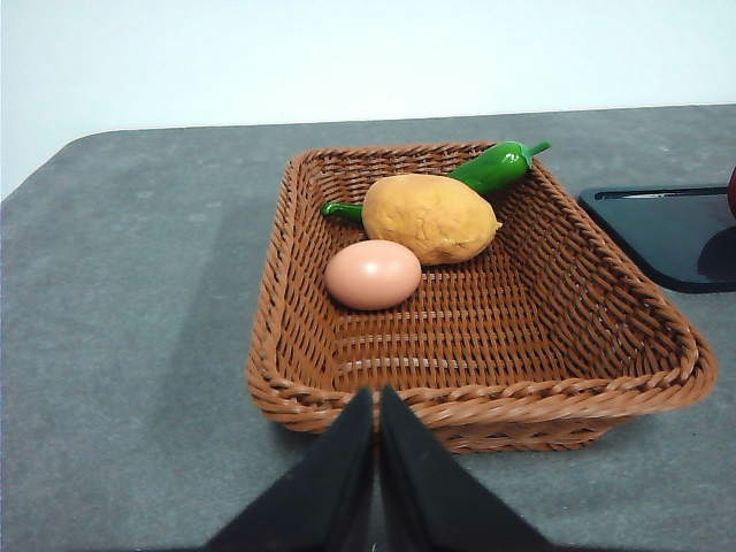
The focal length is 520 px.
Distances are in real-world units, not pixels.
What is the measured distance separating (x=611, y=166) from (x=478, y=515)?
57.7 centimetres

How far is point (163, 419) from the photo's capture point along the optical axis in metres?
0.27

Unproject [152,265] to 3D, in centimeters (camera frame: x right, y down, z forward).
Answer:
(-17.2, -0.9, 40.3)

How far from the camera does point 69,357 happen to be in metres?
0.32

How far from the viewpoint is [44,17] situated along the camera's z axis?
59.9 cm

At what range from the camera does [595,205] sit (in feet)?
1.56

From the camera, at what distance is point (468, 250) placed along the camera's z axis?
0.35 metres

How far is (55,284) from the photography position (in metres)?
0.38

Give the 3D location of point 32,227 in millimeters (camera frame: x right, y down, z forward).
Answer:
(-300, -43, 457)

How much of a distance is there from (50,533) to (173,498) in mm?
50

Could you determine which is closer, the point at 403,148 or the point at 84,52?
the point at 403,148

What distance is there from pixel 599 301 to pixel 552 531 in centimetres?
12.1

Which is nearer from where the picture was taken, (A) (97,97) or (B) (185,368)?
(B) (185,368)

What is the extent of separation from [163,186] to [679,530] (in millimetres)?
503

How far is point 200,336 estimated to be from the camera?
1.083ft

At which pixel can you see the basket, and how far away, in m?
[598, 334], 0.276 m

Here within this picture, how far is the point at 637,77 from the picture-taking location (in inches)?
29.27

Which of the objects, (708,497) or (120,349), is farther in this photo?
(120,349)
